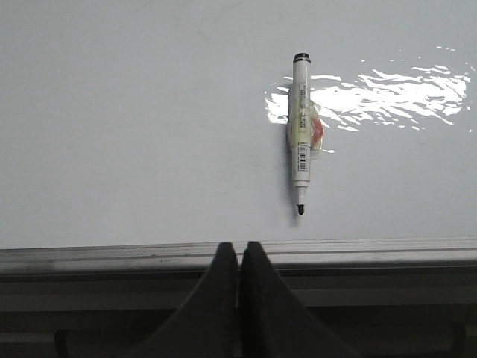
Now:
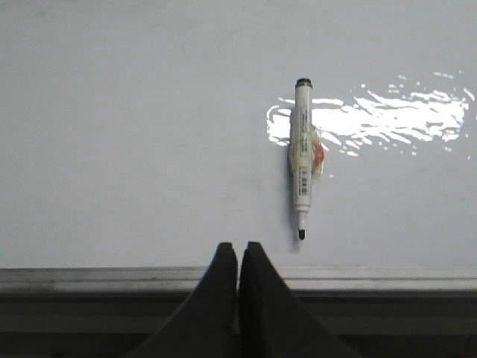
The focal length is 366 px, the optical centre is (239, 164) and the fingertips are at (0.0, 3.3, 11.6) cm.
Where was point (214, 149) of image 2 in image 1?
[211, 128]
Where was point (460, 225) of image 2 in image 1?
[461, 197]
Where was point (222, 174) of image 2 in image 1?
[219, 153]
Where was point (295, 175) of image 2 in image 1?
[293, 151]
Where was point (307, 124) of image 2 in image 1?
[305, 99]
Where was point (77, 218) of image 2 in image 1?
[74, 198]
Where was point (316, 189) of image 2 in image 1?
[315, 165]
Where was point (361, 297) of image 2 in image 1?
[361, 269]
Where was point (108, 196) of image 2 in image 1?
[104, 176]
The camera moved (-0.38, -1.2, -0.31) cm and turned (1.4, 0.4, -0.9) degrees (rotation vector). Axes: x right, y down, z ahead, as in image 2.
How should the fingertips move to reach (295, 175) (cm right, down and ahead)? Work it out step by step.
In image 1: (293, 151)
Lens distortion: small
Corrected for the turn = (293, 151) rotated by (-1.4, -0.4, 0.9) degrees = (290, 161)
Shift in y = 161 - 175 = -14 px
Pixels from centre = 161 - 164 = -3 px
Depth = (focal length * move down - pixels from centre * move ahead) / shift = (366 * (-1.2) - (-3) * (-0.31)) / (-14) = (-439.2 - 0.93) / (-14) = -440.13 / (-14) = 31.4 cm
Right of the camera = (x - centre x) * depth / focal length = (295 - 239) * 31.4 / 366 = 4.8 cm
Down from the camera = (y - centre y) * depth / focal length = (175 - 164) * 31.4 / 366 = 0.9 cm
Offset = (right, down, depth) - fingertips = (4.8, 0.9, 31.4) - (0.0, 3.3, 11.6) = (4.8, -2.4, 19.8) cm
Between the fingers? no
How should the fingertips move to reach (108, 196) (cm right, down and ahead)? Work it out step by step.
In image 1: (104, 176)
Lens distortion: small
Corrected for the turn = (104, 176) rotated by (-1.4, -0.4, 0.9) degrees = (101, 183)
Shift in y = 183 - 196 = -13 px
Pixels from centre = 183 - 164 = 19 px
Depth = (focal length * move down - pixels from centre * move ahead) / shift = (366 * (-1.2) - 19 * (-0.31)) / (-13) = (-439.2 - (-5.89)) / (-13) = -433.31 / (-13) = 33.3 cm
Right of the camera = (x - centre x) * depth / focal length = (108 - 239) * 33.3 / 366 = -11.9 cm
Down from the camera = (y - centre y) * depth / focal length = (196 - 164) * 33.3 / 366 = 2.9 cm
Offset = (right, down, depth) - fingertips = (-11.9, 2.9, 33.3) - (0.0, 3.3, 11.6) = (-11.9, -0.4, 21.7) cm
Between the fingers? no
